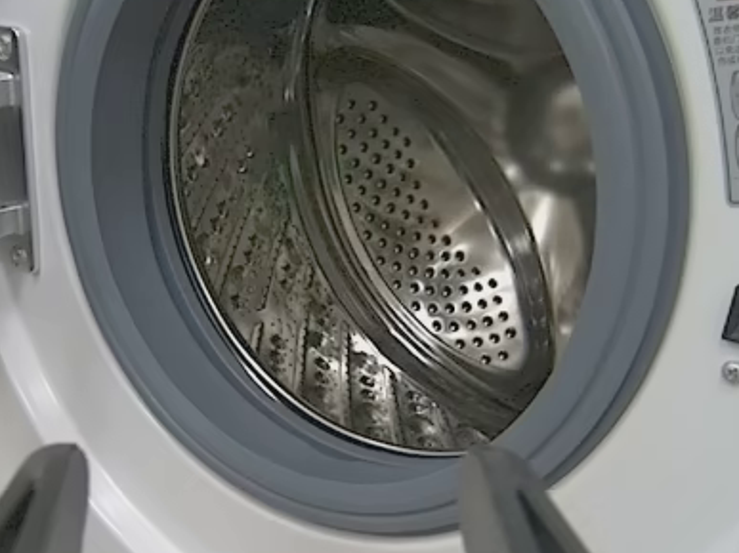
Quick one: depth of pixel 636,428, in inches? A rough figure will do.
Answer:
Roughly 16in.
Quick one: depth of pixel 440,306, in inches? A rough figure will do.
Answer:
Roughly 34in.
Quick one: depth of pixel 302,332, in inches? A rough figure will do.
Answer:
Roughly 32in.
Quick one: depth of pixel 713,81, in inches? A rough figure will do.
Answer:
Roughly 14in.
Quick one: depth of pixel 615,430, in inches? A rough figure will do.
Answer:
Roughly 16in.
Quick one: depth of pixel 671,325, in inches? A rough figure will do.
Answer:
Roughly 15in.
